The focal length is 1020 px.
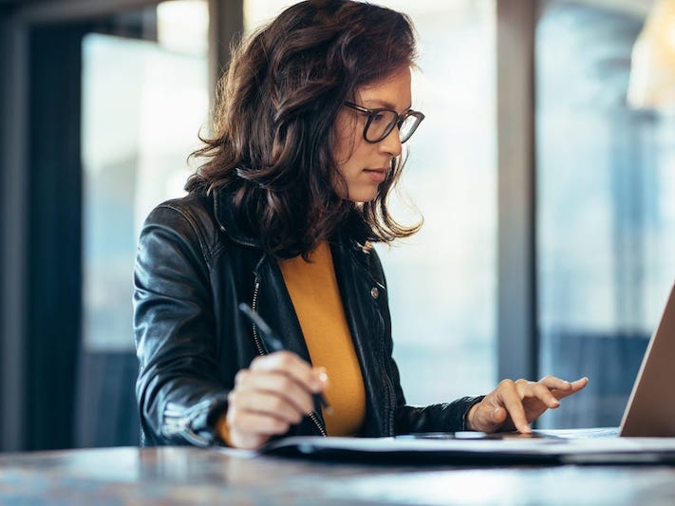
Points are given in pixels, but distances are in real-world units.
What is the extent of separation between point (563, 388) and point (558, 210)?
6.39 ft

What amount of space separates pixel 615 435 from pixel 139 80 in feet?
10.4

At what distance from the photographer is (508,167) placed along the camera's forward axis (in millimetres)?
3234

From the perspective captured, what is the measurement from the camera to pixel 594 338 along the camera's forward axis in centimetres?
317

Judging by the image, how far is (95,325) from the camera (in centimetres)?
411

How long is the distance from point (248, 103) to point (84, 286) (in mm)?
2706

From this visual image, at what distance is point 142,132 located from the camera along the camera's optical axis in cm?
398

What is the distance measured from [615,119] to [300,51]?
69.9 inches

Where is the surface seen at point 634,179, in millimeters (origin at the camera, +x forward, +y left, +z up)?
(3096, -897, 221)

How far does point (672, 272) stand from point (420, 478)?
2.49 m

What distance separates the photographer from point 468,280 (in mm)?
3329

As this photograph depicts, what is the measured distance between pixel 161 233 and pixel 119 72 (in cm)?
285

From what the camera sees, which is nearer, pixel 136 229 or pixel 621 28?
pixel 621 28

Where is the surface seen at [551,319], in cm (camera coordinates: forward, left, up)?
(323, -67, -21)

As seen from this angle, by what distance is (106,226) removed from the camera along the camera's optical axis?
410 cm

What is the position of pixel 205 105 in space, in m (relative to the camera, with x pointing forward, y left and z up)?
(3.85, 0.50, 0.56)

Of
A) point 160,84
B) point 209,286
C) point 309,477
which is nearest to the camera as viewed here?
point 309,477

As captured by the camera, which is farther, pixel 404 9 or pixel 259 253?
pixel 404 9

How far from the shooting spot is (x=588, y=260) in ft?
10.3

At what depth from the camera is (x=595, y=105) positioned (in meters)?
3.13

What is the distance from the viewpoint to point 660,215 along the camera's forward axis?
10.0 ft

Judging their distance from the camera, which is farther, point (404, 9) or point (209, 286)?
point (404, 9)

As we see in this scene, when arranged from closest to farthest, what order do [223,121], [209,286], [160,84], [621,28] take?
1. [209,286]
2. [223,121]
3. [621,28]
4. [160,84]
